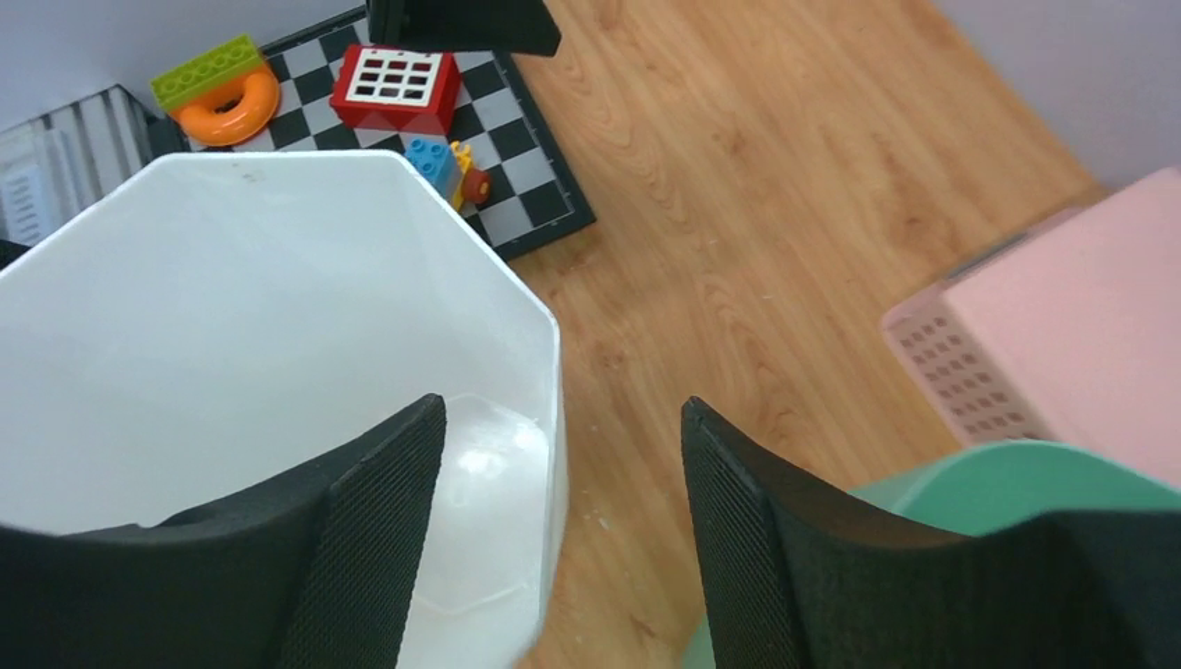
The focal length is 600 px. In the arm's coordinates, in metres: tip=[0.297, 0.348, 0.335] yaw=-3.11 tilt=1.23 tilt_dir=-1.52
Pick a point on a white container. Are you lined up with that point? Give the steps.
White container: pixel (272, 293)
Going straight down, the gripper lands at: (597, 507)
Offset right in the picture ≈ -0.149 m
Offset up in the picture ≈ 0.082 m
Picture right, in the arm's axes = (cos(yaw), sin(yaw)) = (cos(-3.11), sin(-3.11)) = (-1.000, -0.032)
Picture up, in the arm's axes = (-sin(yaw), cos(yaw)) = (0.032, -1.000)
Move = offset right · picture right + offset up · picture up = -0.149 · (-1.000, -0.032) + 0.082 · (0.032, -1.000) = (0.152, -0.077) m
New position = tip + move = (0.297, 0.348) + (0.152, -0.077) = (0.449, 0.271) m
Distance to move = √(0.152² + (-0.077)²) = 0.170 m
Lined up (within 0.02 m)? 0.170 ≥ 0.02, so no
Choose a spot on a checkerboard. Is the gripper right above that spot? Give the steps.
Checkerboard: pixel (535, 209)
Going straight down, the gripper lands at: (597, 507)
Offset right in the picture ≈ -0.050 m
Offset up in the picture ≈ 0.236 m
Picture right, in the arm's axes = (cos(yaw), sin(yaw)) = (cos(-3.11), sin(-3.11)) = (-1.000, -0.032)
Picture up, in the arm's axes = (-sin(yaw), cos(yaw)) = (0.032, -1.000)
Move = offset right · picture right + offset up · picture up = -0.050 · (-1.000, -0.032) + 0.236 · (0.032, -1.000) = (0.058, -0.234) m
New position = tip + move = (0.297, 0.348) + (0.058, -0.234) = (0.355, 0.114) m
Distance to move = √(0.058² + (-0.234)²) = 0.241 m
Lined up (within 0.02 m)? 0.241 ≥ 0.02, so no
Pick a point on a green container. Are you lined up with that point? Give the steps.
Green container: pixel (1006, 481)
Going straight down, the gripper lands at: (597, 507)
Offset right in the picture ≈ 0.143 m
Offset up in the picture ≈ -0.012 m (measured parallel to the ground, though from here the point appears above the landing spot)
Picture right, in the arm's axes = (cos(yaw), sin(yaw)) = (cos(-3.11), sin(-3.11)) = (-1.000, -0.032)
Picture up, in the arm's axes = (-sin(yaw), cos(yaw)) = (0.032, -1.000)
Move = offset right · picture right + offset up · picture up = 0.143 · (-1.000, -0.032) + (-0.012) · (0.032, -1.000) = (-0.143, 0.007) m
New position = tip + move = (0.297, 0.348) + (-0.143, 0.007) = (0.154, 0.355) m
Distance to move = √((-0.143)² + 0.007²) = 0.143 m
Lined up (within 0.02 m)? 0.143 ≥ 0.02, so no
